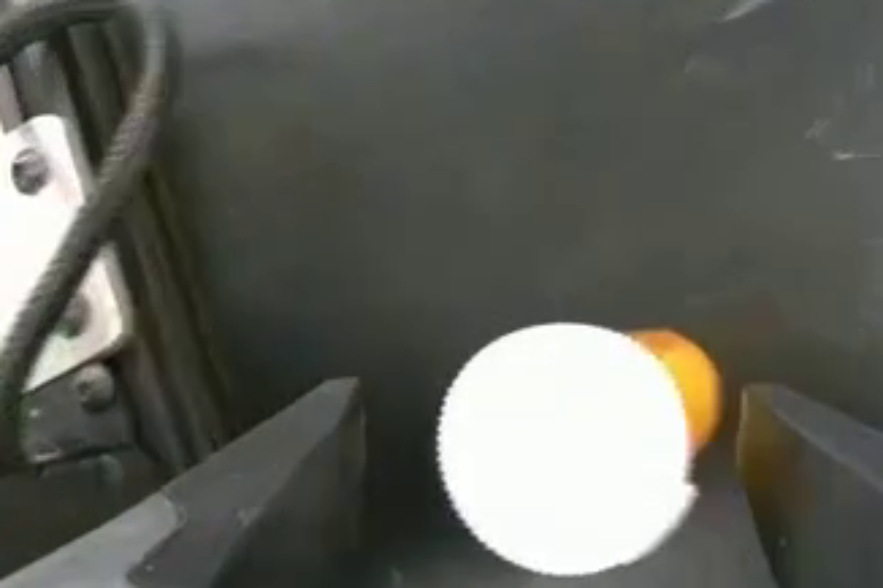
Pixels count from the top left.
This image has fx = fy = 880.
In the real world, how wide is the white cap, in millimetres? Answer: 30
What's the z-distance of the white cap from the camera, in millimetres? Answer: 104
